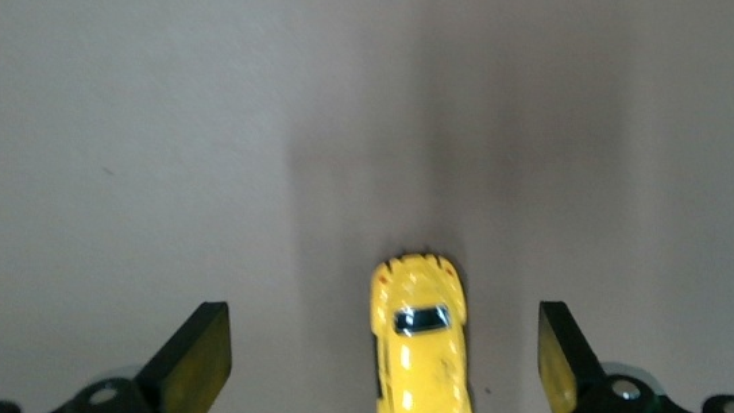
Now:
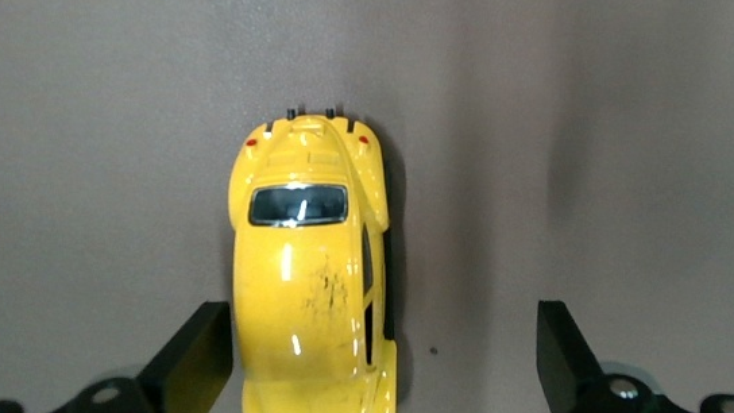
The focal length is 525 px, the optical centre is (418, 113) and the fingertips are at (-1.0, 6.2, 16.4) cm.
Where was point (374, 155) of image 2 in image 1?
[455, 280]
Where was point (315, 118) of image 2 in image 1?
[416, 258]
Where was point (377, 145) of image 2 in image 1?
[454, 271]
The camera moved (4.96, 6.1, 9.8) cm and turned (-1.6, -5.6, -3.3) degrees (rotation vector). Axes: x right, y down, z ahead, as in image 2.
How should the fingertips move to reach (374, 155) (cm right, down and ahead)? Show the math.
Same point in image 1: (455, 280)
Lens distortion: small
With the camera's turn undone = (455, 280) rotated by (1.6, 5.6, 3.3) degrees = (497, 269)
Parallax in x = 497 − 374 = 123 px
Pixels from centre = 497 − 418 = 79 px
Depth = (focal length × move right − pixels from centre × move ahead) / parallax = (525 × 4.96 − 79 × 9.8) / 123 = (2604 − 774.2) / 123 = 1829.8 / 123 = 14.9 cm
Right of the camera = (x − centre x) × depth / focal length = (374 − 418) × 14.9 / 525 = -1.2 cm
Down from the camera = (y − centre y) × depth / focal length = (155 − 113) × 14.9 / 525 = 1.2 cm
Offset = (right, down, depth) − fingertips = (-1.2, 1.2, 14.9) − (-1.0, 6.2, 16.4) = (-0.2, -5.0, -1.5) cm
Between the fingers? no
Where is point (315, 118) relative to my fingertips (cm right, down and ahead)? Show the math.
Same point in image 1: (416, 258)
Lens distortion: small
With the camera's turn undone = (416, 258) rotated by (1.6, 5.6, 3.3) degrees = (459, 244)
Parallax in x = 459 − 315 = 144 px
Pixels from centre = 459 − 418 = 41 px
Depth = (focal length × move right − pixels from centre × move ahead) / parallax = (525 × 4.96 − 41 × 9.8) / 144 = (2604 − 401.8) / 144 = 2202.2 / 144 = 15.3 cm
Right of the camera = (x − centre x) × depth / focal length = (315 − 418) × 15.3 / 525 = -3.0 cm
Down from the camera = (y − centre y) × depth / focal length = (118 − 113) × 15.3 / 525 = 0.1 cm
Offset = (right, down, depth) − fingertips = (-3.0, 0.1, 15.3) − (-1.0, 6.2, 16.4) = (-2.0, -6.1, -1.1) cm
Between the fingers? no
